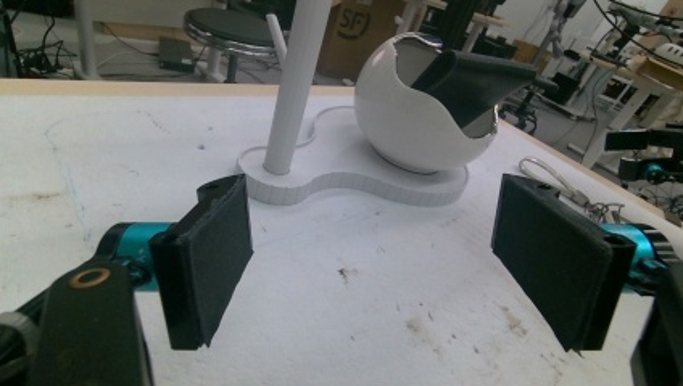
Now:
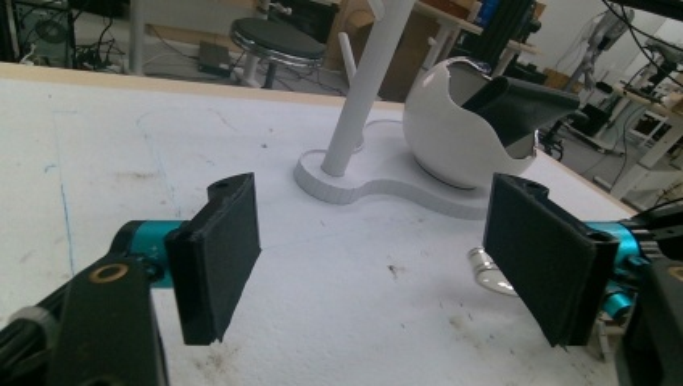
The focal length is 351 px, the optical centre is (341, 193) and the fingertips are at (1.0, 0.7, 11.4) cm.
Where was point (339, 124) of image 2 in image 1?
[275, 116]
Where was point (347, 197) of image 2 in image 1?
[292, 196]
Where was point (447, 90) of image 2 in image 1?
[394, 70]
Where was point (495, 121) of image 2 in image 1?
[447, 100]
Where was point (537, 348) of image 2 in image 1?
[502, 342]
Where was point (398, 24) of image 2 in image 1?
out of view
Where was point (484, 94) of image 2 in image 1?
[432, 70]
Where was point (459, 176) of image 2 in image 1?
[419, 161]
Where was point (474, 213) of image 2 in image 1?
[436, 199]
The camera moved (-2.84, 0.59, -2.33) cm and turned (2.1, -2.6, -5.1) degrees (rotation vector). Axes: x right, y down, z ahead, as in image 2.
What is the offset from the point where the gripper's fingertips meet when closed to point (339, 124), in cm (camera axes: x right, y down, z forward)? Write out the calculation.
Match in image 1: (275, 116)
Lens distortion: small
Corrected for the turn = (275, 116) rotated by (-2.1, 2.6, 5.1) degrees = (298, 125)
Disparity in x = 298 - 339 = -41 px
Pixels from centre = 298 - 341 = -43 px
Depth = (focal length * move right - pixels from centre * move ahead) / disparity = (351 * (-2.84) - (-43) * (-2.33)) / (-41) = (-996.84 - 100.19) / (-41) = -1097.03 / (-41) = 26.8 cm
Right of the camera = (x - centre x) * depth / focal length = (339 - 341) * 26.8 / 351 = -0.2 cm
Down from the camera = (y - centre y) * depth / focal length = (124 - 193) * 26.8 / 351 = -5.3 cm
Offset = (right, down, depth) - fingertips = (-0.2, -5.3, 26.8) - (1.0, 0.7, 11.4) = (-1.2, -6.0, 15.4) cm
Between the fingers? no
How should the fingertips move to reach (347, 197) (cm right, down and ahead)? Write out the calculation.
Match in image 1: (292, 196)
Lens distortion: small
Corrected for the turn = (292, 196) rotated by (-2.1, 2.6, 5.1) degrees = (307, 205)
Disparity in x = 307 - 347 = -40 px
Pixels from centre = 307 - 341 = -34 px
Depth = (focal length * move right - pixels from centre * move ahead) / disparity = (351 * (-2.84) - (-34) * (-2.33)) / (-40) = (-996.84 - 79.22) / (-40) = -1076.06 / (-40) = 26.9 cm
Right of the camera = (x - centre x) * depth / focal length = (347 - 341) * 26.9 / 351 = 0.5 cm
Down from the camera = (y - centre y) * depth / focal length = (197 - 193) * 26.9 / 351 = 0.3 cm
Offset = (right, down, depth) - fingertips = (0.5, 0.3, 26.9) - (1.0, 0.7, 11.4) = (-0.5, -0.4, 15.5) cm
Between the fingers? no
